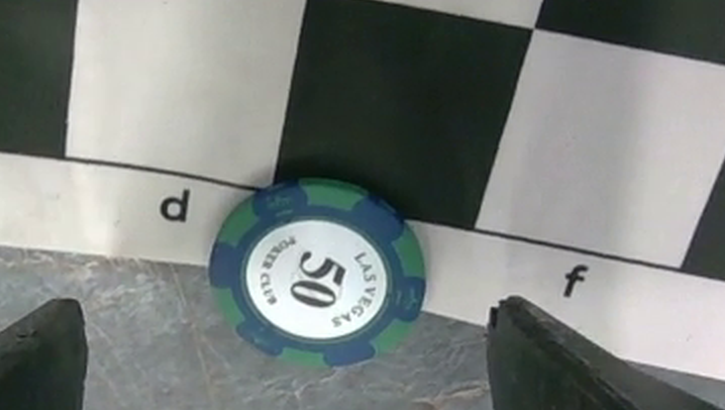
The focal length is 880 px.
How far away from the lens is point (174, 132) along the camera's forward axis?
15.1 centimetres

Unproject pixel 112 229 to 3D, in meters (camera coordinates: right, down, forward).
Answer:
(-0.047, 0.004, 0.159)

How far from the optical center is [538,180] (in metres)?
0.154

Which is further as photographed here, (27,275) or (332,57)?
(27,275)

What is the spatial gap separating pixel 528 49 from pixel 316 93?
0.116ft

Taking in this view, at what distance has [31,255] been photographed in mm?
166

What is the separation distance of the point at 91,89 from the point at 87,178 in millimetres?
17

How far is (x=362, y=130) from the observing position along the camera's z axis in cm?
15.1

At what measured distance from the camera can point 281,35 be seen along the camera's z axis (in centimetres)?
14.4

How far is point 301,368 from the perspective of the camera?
6.84 inches

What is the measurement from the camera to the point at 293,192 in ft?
0.504

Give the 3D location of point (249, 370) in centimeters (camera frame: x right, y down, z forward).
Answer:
(-2.3, 3.3, 17.5)

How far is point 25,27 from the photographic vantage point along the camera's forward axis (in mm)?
143

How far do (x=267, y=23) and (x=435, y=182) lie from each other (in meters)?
0.040

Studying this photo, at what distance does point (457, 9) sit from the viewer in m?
0.142

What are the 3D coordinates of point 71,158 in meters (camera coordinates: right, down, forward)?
(-0.052, -0.008, 0.152)

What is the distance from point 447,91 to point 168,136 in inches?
1.91

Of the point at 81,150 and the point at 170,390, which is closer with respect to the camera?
the point at 81,150

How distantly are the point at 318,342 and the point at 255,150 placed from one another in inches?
1.59

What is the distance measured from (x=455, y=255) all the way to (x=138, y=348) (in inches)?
2.61
